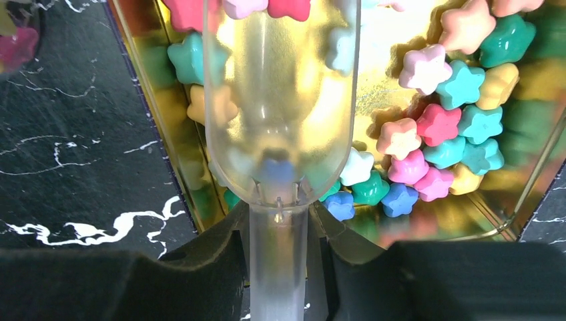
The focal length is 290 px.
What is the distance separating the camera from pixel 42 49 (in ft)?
0.434

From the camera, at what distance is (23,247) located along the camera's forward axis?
0.201m

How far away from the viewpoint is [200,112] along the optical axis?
0.452ft

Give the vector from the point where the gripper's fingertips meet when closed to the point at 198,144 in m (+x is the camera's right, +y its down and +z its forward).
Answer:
(-0.043, -0.029, 0.002)

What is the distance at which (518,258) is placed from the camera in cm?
3.3

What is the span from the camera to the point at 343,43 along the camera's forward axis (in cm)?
11.2

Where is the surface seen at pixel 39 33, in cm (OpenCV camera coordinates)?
(-10.9, -5.8, 12.8)

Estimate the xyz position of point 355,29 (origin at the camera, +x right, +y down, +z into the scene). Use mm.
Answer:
(28, -52, 113)

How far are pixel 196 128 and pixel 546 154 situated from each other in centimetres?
17.7

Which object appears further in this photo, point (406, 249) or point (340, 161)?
point (340, 161)

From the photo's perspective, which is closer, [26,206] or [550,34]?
[550,34]

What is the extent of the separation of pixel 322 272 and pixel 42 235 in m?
0.216

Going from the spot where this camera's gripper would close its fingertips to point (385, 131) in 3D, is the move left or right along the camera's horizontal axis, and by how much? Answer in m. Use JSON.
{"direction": "right", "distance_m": 0.057}

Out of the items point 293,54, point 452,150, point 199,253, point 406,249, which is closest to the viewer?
point 406,249

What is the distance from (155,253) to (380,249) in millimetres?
190

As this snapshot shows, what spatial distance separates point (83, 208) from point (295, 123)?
159 mm

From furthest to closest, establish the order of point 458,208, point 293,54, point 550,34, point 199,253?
point 458,208 > point 550,34 > point 293,54 > point 199,253

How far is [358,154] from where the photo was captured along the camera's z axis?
0.165m

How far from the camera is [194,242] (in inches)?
3.39

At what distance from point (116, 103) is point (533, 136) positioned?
217 mm

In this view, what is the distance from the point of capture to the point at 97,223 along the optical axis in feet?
0.636

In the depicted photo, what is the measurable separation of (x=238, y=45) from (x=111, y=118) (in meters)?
0.090

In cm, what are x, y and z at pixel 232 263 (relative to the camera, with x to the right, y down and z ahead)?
(-1.3, 2.6, 7.4)

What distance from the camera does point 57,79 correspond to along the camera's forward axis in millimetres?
140

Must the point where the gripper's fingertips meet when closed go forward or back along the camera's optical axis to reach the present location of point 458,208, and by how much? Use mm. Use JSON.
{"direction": "forward", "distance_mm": 40}

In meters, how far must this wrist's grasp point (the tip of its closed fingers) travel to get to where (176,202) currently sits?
0.080
